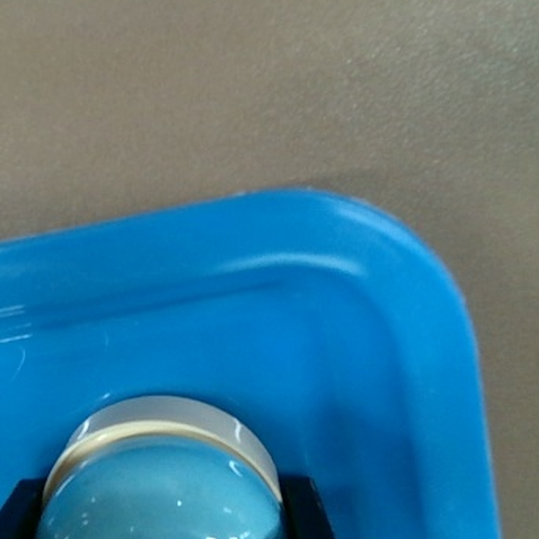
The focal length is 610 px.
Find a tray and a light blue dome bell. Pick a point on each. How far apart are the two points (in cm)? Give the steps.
Tray: pixel (357, 311), depth ≈ 12.8 cm
Light blue dome bell: pixel (161, 531), depth ≈ 12.3 cm
Difference across the image ≈ 6.0 cm
Depth difference = 12.8 − 12.3 = 0.5 cm
Straight-line distance = √(difference across the image² + depth difference²) = √(6.0² + 0.5²) = 6.0 cm
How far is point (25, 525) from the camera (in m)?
0.14
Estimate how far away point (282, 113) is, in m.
0.14
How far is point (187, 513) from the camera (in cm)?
12.4
